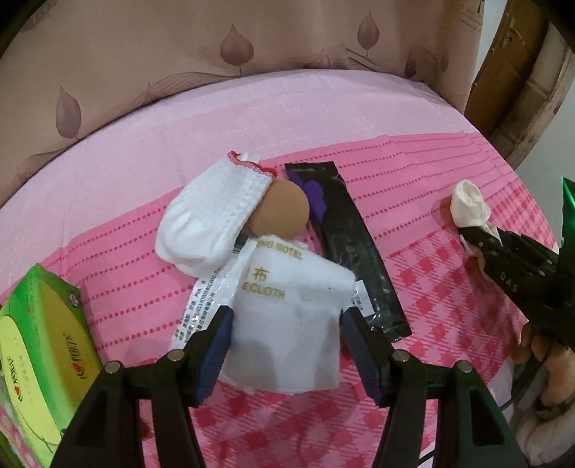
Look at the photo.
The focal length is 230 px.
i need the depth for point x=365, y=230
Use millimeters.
168mm.

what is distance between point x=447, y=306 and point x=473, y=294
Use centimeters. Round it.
4cm.

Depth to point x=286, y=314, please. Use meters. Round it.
0.11m.

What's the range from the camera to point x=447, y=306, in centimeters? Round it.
15cm.

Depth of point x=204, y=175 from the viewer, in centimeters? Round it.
15cm.

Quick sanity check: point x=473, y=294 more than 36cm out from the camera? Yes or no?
No.

